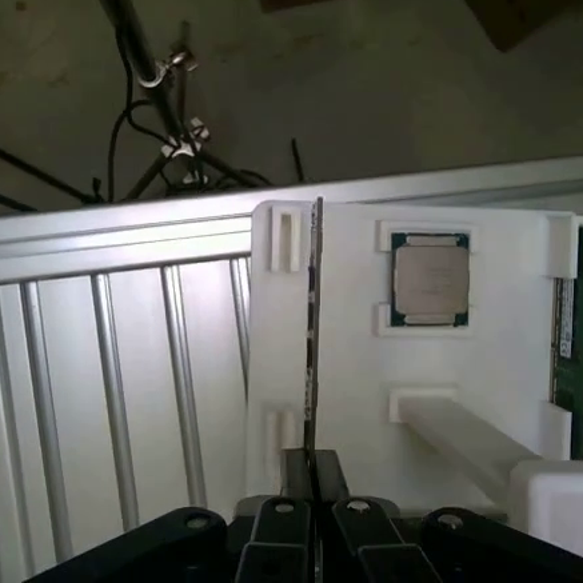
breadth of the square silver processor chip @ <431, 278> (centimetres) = 4.3
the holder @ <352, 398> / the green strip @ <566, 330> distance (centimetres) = 12.7
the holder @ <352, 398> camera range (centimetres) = 29.7
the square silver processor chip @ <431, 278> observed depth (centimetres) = 28.8
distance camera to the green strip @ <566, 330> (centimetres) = 29.6
